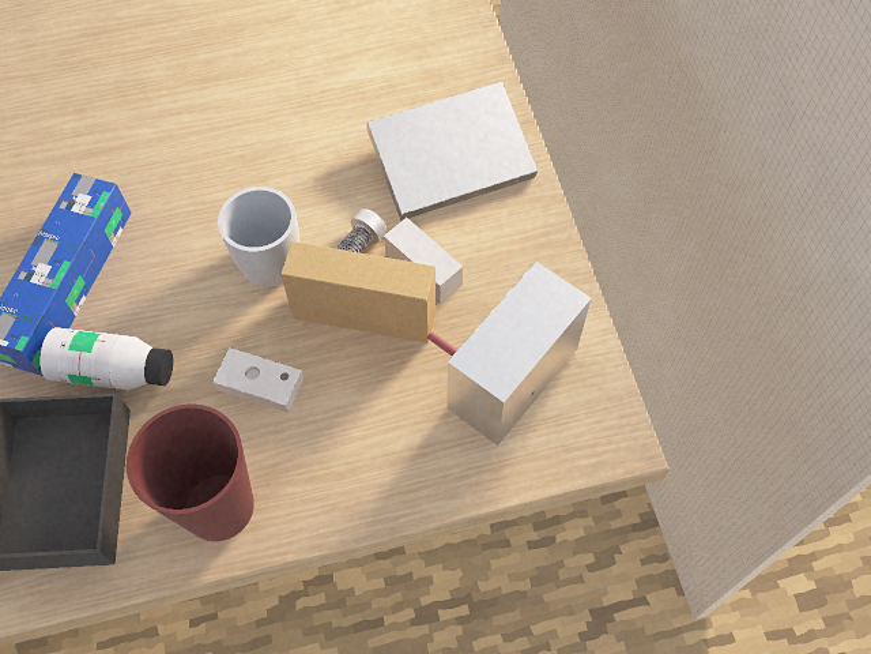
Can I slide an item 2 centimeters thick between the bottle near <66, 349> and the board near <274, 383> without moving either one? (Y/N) Y
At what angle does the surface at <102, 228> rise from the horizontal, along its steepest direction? 90°
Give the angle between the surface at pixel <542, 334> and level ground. 0°
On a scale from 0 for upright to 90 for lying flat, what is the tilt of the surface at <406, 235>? 90°
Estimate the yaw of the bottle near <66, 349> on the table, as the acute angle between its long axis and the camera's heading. 82°
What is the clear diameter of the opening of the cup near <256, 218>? 6 centimeters
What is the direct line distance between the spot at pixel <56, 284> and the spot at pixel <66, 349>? 6 centimeters
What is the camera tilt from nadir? 27°
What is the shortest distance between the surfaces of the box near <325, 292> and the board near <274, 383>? 5 centimeters
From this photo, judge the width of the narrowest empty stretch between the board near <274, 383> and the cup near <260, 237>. 7 centimeters
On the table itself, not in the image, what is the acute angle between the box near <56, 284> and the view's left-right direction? 73°
